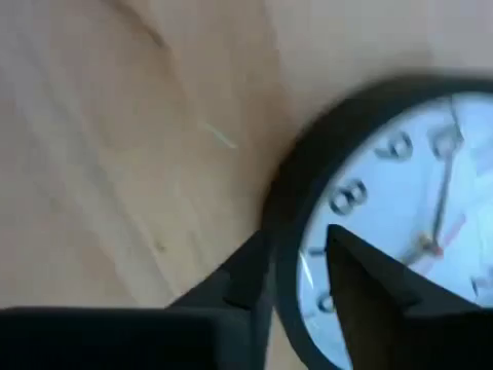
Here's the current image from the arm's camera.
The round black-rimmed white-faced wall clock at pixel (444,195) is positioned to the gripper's right.
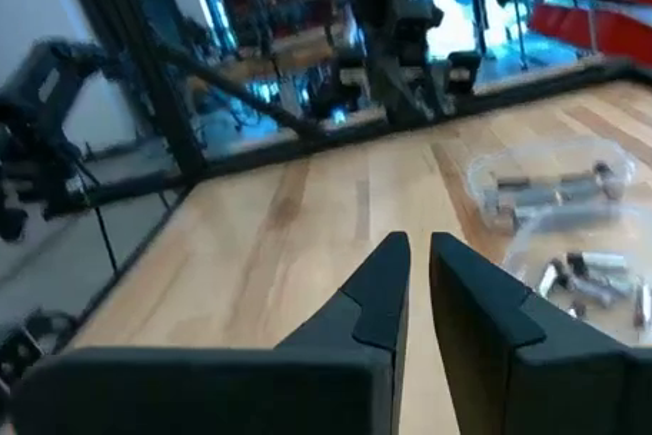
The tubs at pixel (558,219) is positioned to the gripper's right.
